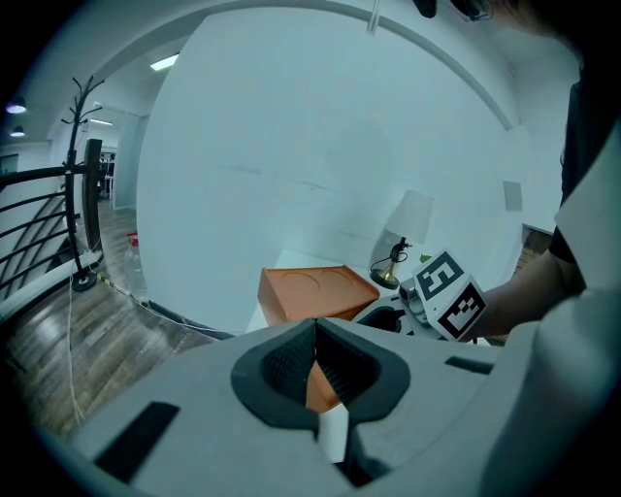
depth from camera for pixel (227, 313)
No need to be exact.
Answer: about 76 cm
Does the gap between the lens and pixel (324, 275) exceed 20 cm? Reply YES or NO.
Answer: YES
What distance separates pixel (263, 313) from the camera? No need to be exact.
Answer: about 27 cm
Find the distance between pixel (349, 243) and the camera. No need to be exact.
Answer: about 64 cm
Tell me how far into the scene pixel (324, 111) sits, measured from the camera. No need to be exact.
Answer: about 46 cm
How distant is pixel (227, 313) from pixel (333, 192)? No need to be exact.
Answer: about 87 cm
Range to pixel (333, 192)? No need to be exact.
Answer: about 57 cm
